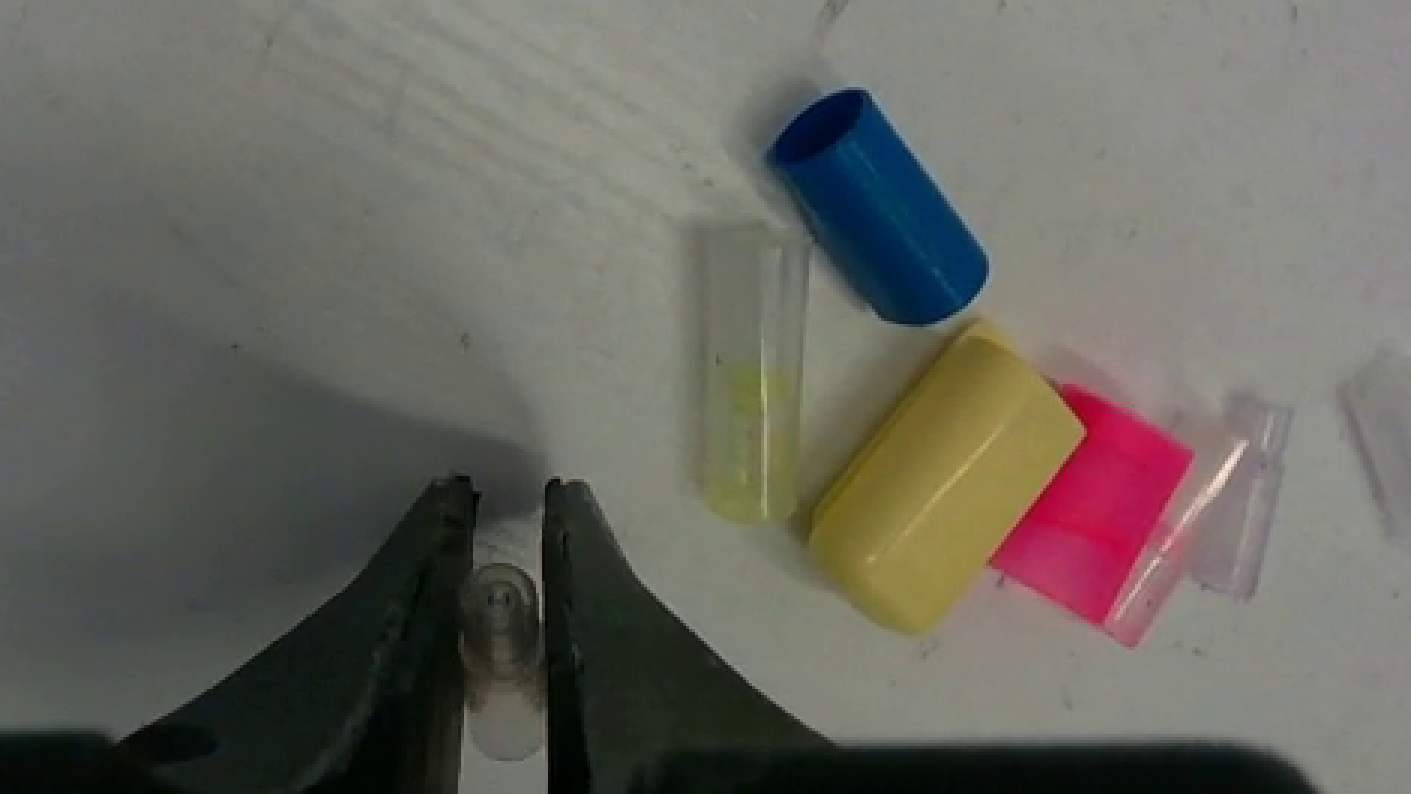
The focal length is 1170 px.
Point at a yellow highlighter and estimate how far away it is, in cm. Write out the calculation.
Location: (963, 456)
Edges: (851, 597), (1033, 370)
Span in pixels = sqrt((1033 - 851)**2 + (597 - 370)**2) = 291 px
Real span ~ 4.0 cm
Depth = focal length * real span / span in pixels = 1170 * 4.0 / 291 = 16.1 cm
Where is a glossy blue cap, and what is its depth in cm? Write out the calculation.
Location: (888, 229)
Edges: (802, 111), (952, 313)
Span in pixels = sqrt((952 - 802)**2 + (313 - 111)**2) = 252 px
Real span ~ 3.3 cm
Depth = focal length * real span / span in pixels = 1170 * 3.3 / 252 = 15.3 cm
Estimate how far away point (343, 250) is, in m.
0.138
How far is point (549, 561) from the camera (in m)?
0.130
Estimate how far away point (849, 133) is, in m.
0.144
